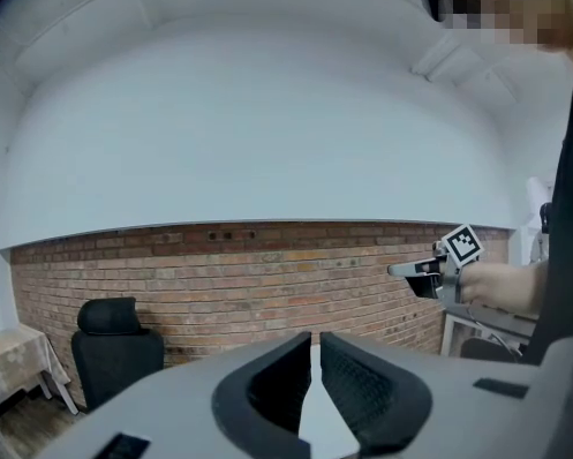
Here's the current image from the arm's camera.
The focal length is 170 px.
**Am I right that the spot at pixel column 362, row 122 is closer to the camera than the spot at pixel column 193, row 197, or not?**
No.

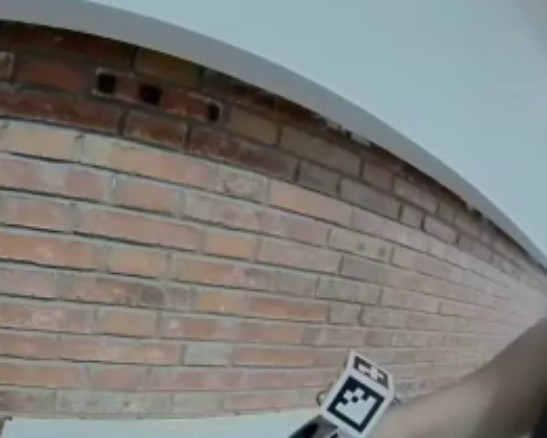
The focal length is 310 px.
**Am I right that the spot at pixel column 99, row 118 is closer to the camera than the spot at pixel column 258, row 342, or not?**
Yes.

